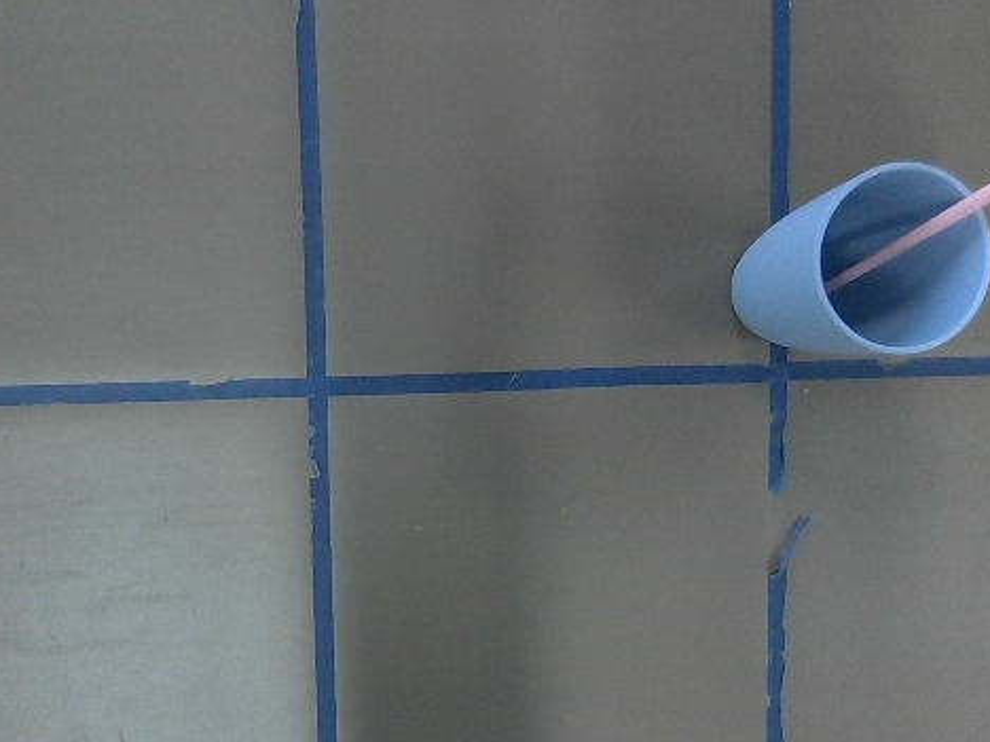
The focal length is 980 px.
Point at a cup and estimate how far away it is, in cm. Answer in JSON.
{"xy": [902, 309], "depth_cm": 45.3}
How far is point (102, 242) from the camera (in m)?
0.49
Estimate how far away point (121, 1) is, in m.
0.48
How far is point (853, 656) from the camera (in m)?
0.53
